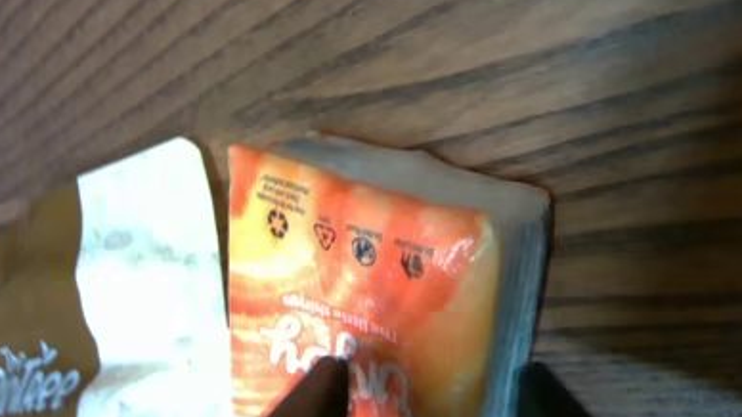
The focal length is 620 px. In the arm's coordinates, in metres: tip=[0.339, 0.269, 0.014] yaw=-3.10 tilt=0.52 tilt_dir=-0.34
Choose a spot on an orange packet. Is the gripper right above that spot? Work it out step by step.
Orange packet: pixel (377, 272)
Where the gripper would land: (437, 391)
Offset right in the image ~ -0.009 m
Offset up in the image ~ 0.018 m
Image right, in the arm's axes = (cos(yaw), sin(yaw)) = (cos(-3.10), sin(-3.10)) = (-0.999, -0.042)
Image up, in the arm's axes = (-sin(yaw), cos(yaw)) = (0.042, -0.999)
Move = offset right * image right + offset up * image up = -0.009 * (-0.999, -0.042) + 0.018 * (0.042, -0.999) = (0.010, -0.018) m
Goal = tip + move = (0.339, 0.269) + (0.010, -0.018) = (0.349, 0.251) m
Length of the move = sqrt(0.010**2 + (-0.018)**2) = 0.021 m
Lined up (within 0.02 m)? 0.021 >= 0.02, so no
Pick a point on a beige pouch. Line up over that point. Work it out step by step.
Beige pouch: pixel (83, 339)
Where the gripper would land: (437, 391)
Offset right in the image ~ -0.103 m
Offset up in the image ~ -0.022 m (measured in the arm's xy plane; from this camera angle, the point appears above the landing spot)
Image right, in the arm's axes = (cos(yaw), sin(yaw)) = (cos(-3.10), sin(-3.10)) = (-0.999, -0.042)
Image up, in the arm's axes = (-sin(yaw), cos(yaw)) = (0.042, -0.999)
Move = offset right * image right + offset up * image up = -0.103 * (-0.999, -0.042) + (-0.022) * (0.042, -0.999) = (0.102, 0.026) m
Goal = tip + move = (0.339, 0.269) + (0.102, 0.026) = (0.441, 0.295) m
Length of the move = sqrt(0.102**2 + 0.026**2) = 0.105 m
Lined up before the move (within 0.02 m)? 0.105 >= 0.02, so no
